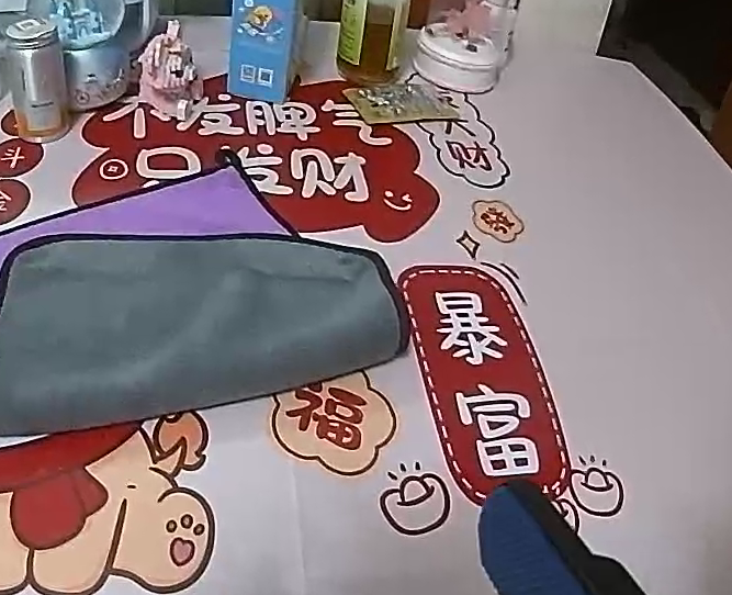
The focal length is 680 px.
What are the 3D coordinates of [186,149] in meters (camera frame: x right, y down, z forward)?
(-0.164, -0.138, 0.601)

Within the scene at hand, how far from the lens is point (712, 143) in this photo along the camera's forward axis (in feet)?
7.653

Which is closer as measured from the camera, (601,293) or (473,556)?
(473,556)

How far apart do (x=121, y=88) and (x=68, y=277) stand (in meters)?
0.264

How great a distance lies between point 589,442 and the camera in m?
0.459

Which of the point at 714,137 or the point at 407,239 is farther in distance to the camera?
the point at 714,137

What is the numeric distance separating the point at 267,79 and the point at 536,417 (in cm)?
42.7

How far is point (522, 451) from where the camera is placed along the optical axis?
44.3cm

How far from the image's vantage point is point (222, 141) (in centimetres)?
62.0

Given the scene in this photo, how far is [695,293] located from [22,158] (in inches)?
25.58

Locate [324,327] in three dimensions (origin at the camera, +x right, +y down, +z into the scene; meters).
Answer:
(-0.028, 0.020, 0.452)

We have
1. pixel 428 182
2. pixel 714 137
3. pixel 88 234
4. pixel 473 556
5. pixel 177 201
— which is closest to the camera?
pixel 473 556

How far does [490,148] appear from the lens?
2.292 feet

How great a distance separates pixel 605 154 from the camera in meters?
0.748

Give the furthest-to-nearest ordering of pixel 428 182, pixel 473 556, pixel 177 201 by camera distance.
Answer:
1. pixel 428 182
2. pixel 177 201
3. pixel 473 556

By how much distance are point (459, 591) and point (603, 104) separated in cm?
68.6

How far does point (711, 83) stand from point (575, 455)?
3046mm

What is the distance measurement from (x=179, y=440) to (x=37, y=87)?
14.28 inches

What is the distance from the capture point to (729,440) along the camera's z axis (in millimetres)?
487

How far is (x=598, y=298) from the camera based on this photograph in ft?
1.858

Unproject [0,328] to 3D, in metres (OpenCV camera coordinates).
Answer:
(-0.244, 0.022, 0.407)

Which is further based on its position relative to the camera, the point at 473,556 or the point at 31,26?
the point at 31,26

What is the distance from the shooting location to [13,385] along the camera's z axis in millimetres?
365
